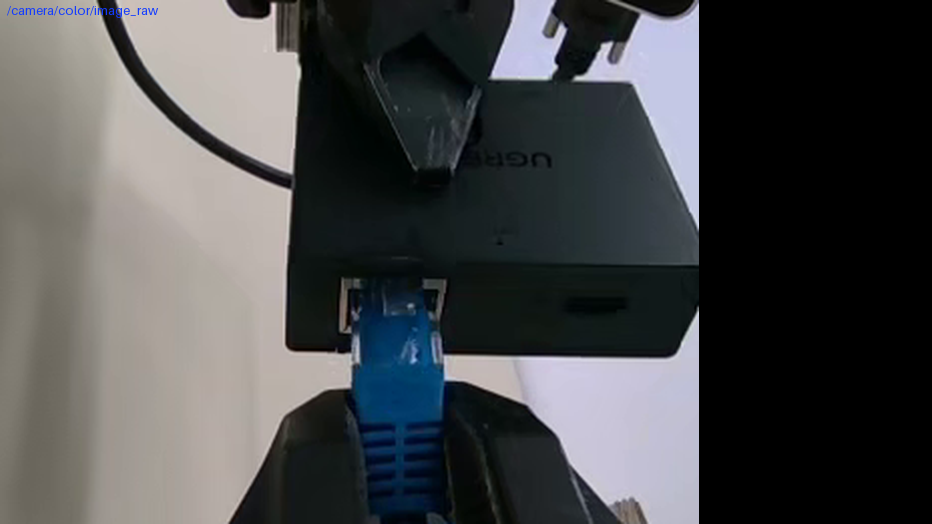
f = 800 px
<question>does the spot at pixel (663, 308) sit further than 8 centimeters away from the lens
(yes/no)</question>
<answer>Yes.</answer>
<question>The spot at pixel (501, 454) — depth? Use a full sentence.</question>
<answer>The camera is separated from the spot at pixel (501, 454) by 7.5 centimeters.</answer>
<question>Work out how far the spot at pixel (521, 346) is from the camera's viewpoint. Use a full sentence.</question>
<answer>The spot at pixel (521, 346) lies at roughly 11.7 centimeters from the camera.</answer>
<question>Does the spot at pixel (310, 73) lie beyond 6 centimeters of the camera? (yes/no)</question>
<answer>Yes.</answer>
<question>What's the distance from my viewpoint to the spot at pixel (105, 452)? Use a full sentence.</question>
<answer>From the viewpoint of this photo, the spot at pixel (105, 452) is 24.0 centimeters away.</answer>
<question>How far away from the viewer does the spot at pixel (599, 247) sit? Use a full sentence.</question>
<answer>The distance between the camera and the spot at pixel (599, 247) comes out to 10.8 centimeters.</answer>
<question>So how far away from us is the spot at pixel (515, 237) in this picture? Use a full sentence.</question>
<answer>The distance from the camera to the spot at pixel (515, 237) is 10.8 centimeters.</answer>
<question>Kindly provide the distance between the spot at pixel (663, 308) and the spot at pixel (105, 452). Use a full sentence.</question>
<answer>Measured point to point, the spot at pixel (663, 308) and the spot at pixel (105, 452) are 18.3 centimeters apart.</answer>
